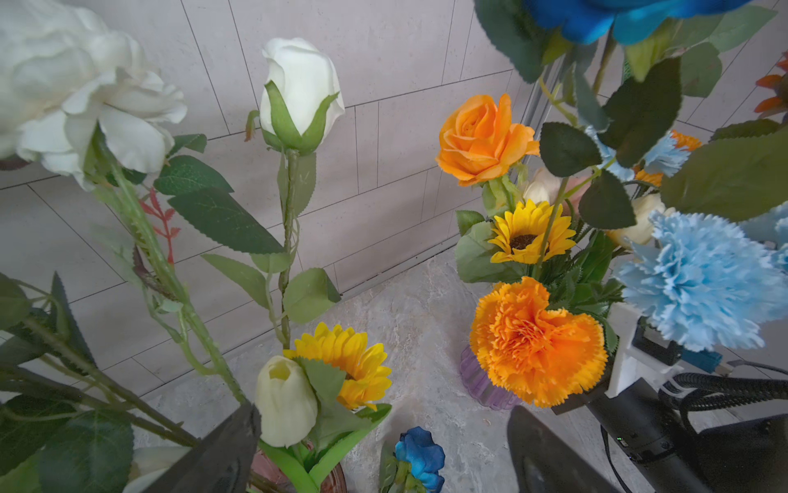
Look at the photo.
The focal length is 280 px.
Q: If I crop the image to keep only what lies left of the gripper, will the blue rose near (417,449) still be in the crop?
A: no
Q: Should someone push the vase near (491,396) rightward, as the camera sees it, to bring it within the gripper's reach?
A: no
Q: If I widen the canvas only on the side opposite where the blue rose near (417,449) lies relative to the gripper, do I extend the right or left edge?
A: left
